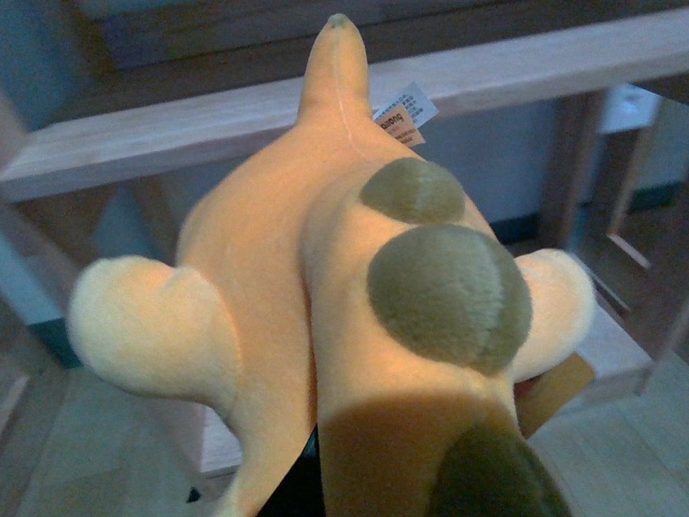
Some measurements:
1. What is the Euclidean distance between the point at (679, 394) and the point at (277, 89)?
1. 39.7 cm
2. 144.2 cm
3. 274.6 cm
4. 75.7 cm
4.
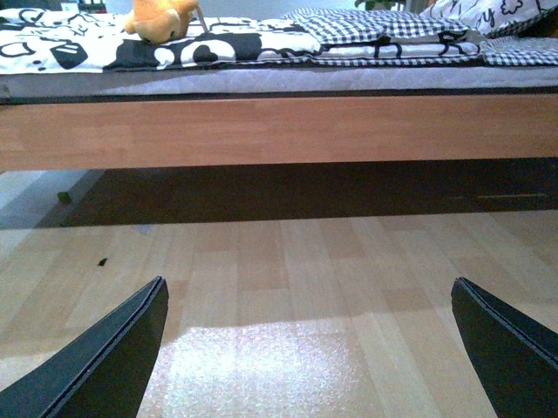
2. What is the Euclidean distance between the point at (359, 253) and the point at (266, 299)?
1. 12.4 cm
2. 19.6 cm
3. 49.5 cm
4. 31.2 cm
4.
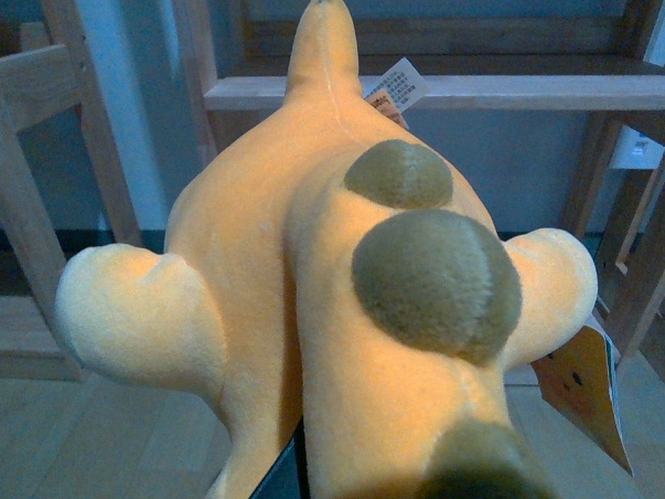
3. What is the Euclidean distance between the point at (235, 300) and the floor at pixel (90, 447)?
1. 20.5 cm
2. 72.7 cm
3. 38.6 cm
2.
